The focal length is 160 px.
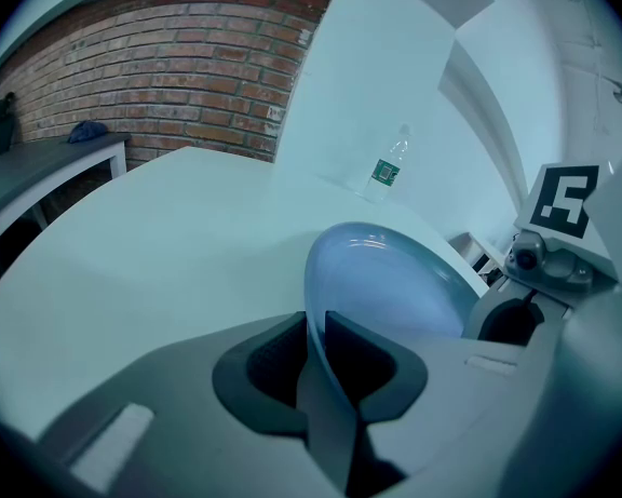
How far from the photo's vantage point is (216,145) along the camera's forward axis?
0.50m

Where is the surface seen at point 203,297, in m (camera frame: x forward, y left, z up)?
(0.109, 0.081, -0.038)

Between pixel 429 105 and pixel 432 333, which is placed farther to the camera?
pixel 429 105

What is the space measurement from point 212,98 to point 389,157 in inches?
24.58

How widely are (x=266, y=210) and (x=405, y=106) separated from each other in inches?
20.45

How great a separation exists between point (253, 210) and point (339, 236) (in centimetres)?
12.9

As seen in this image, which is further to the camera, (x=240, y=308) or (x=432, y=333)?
(x=432, y=333)

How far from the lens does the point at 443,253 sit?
0.34 m

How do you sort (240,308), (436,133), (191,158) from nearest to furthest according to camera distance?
1. (240,308)
2. (191,158)
3. (436,133)

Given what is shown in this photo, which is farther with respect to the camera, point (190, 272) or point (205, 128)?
point (205, 128)

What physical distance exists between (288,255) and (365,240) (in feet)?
0.32

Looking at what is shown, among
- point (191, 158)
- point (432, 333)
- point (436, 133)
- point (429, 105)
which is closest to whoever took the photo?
point (432, 333)

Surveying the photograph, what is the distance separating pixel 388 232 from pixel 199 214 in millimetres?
250

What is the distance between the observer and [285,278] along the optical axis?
0.15m

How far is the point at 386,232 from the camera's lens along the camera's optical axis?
0.22 meters

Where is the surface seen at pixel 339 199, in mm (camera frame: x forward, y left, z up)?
(371, -68, 118)

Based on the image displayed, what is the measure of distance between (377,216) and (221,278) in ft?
1.15

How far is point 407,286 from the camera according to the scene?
17.7cm

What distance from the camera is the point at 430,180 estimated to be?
505 mm

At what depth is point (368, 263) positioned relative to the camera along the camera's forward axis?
18.2cm

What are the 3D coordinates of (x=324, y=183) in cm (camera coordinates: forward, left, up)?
(43.3, -3.8, 18.5)

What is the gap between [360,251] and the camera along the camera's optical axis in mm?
186

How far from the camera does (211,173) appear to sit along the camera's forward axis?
0.867 feet
